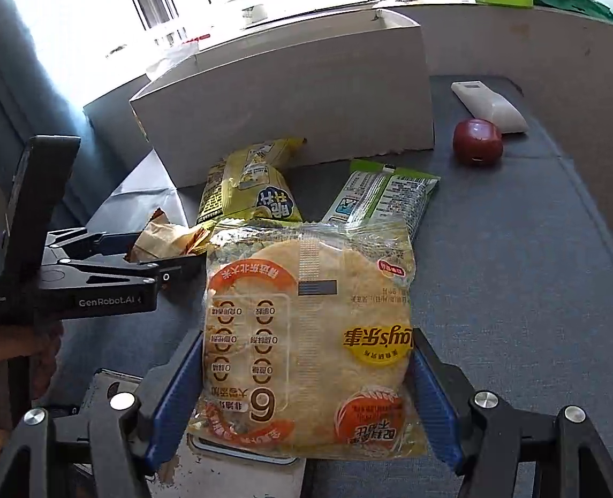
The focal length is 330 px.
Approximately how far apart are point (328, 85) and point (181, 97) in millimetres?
136

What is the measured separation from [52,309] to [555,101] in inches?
26.03

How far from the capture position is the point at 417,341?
4.00 inches

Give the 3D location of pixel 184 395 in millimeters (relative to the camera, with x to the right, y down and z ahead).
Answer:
(-35, 42, 83)

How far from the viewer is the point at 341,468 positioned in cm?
12.7

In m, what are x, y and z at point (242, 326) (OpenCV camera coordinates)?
(-0.021, 0.025, 0.103)

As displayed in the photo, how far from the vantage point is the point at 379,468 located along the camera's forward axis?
0.123 m

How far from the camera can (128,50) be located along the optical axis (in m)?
0.719

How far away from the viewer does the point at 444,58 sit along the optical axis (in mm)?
408

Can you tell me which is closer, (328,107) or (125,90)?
(328,107)

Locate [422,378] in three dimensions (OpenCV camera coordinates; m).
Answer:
(0.034, 0.038, 0.088)

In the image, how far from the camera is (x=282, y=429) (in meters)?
0.090

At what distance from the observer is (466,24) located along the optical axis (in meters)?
0.358

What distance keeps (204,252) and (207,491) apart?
0.544 ft

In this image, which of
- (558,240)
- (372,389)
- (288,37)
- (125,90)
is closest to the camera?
(372,389)

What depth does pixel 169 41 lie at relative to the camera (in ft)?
3.071

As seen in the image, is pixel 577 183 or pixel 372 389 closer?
pixel 372 389

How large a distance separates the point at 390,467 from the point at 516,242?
6.29 inches

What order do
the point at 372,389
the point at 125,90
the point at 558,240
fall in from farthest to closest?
the point at 125,90 > the point at 558,240 > the point at 372,389

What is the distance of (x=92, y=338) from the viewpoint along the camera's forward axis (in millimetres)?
221

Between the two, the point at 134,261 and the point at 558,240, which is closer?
the point at 558,240

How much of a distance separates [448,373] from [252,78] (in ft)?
0.861

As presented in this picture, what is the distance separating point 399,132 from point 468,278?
0.510 ft
